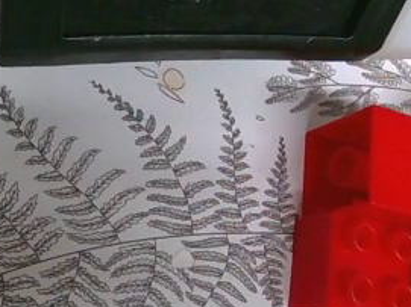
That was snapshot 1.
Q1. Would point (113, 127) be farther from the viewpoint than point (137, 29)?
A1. Yes

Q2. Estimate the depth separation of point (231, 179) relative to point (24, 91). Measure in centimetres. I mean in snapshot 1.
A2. 2.8 cm more distance.

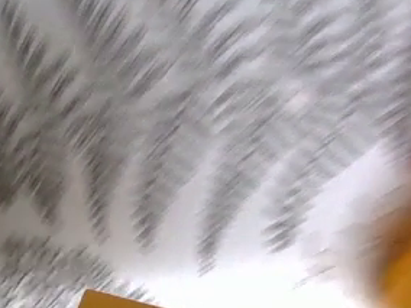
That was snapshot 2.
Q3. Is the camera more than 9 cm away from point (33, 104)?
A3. Yes

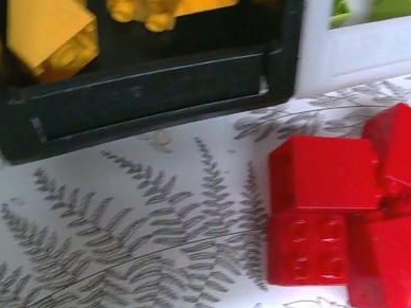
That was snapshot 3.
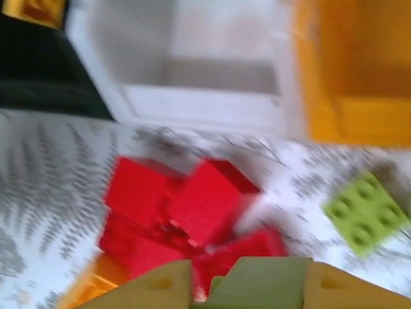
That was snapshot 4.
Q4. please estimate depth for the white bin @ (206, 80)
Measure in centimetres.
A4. That's 26.3 cm.

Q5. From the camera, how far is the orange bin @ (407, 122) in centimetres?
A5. 17.2 cm, roughly.

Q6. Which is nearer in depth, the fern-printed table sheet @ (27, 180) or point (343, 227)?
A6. Point (343, 227), by the look of it.

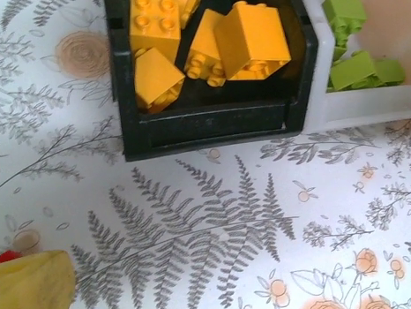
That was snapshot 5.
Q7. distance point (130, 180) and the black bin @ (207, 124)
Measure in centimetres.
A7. Roughly 6.3 cm.

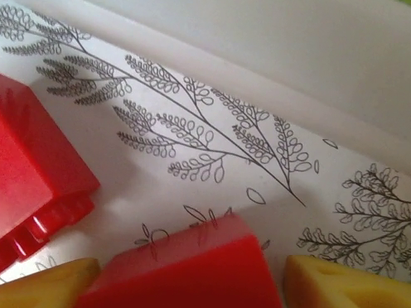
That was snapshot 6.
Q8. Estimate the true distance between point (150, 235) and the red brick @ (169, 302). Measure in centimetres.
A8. Roughly 3.2 cm.

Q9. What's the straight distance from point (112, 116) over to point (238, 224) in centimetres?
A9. 4.8 cm

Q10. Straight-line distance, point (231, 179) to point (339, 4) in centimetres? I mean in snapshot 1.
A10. Approximately 6.1 cm.

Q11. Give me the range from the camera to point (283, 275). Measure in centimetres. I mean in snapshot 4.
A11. Maybe 8.7 cm.

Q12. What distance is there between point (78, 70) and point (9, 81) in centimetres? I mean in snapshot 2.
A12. About 1.8 cm, straight-line.

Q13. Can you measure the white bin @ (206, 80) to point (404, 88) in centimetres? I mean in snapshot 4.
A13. They're about 11.9 cm apart.

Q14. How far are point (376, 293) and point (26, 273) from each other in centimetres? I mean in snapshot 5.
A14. ~23.7 cm

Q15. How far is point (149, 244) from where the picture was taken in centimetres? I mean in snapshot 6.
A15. Maybe 9.4 cm.

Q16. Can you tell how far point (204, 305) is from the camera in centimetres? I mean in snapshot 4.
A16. About 7.7 cm from the camera.

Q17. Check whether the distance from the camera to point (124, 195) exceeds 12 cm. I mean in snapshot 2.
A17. Yes

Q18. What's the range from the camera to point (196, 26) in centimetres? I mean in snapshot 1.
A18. Its depth is about 16.4 cm.

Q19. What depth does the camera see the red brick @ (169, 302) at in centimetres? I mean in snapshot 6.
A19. Depth: 6.5 cm.

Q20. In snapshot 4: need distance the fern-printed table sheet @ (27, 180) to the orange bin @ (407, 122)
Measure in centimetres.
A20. Straight line: 28.2 cm.

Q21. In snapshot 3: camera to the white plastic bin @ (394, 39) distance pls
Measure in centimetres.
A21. Depth: 18.6 cm.

